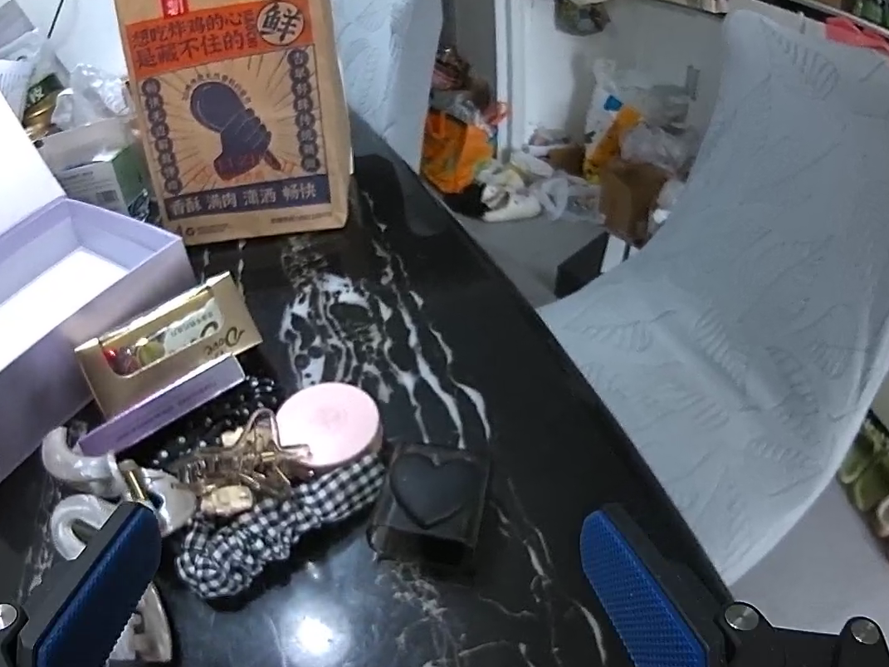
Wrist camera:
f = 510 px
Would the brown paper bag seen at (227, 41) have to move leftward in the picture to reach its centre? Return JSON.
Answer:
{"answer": "no"}
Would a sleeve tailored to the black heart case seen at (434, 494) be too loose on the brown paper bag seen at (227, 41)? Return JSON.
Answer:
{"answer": "no"}
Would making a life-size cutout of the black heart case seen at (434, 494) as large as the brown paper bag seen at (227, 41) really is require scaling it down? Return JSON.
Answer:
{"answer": "no"}
